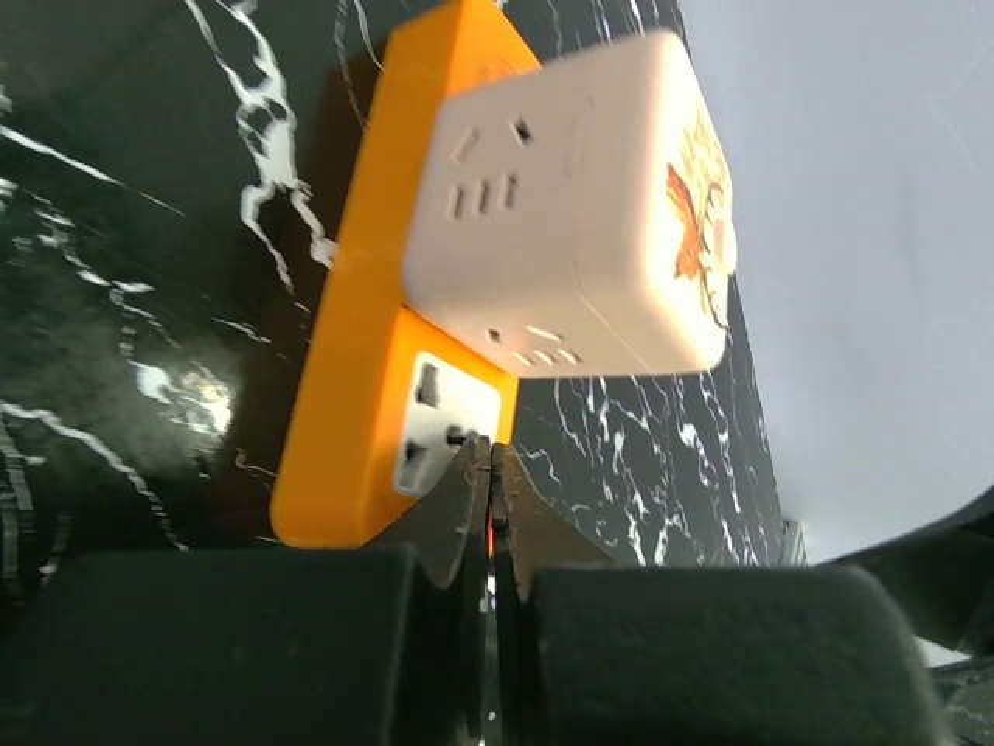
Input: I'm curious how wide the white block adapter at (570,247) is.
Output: roughly 7 centimetres
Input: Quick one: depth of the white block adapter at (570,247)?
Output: roughly 11 centimetres
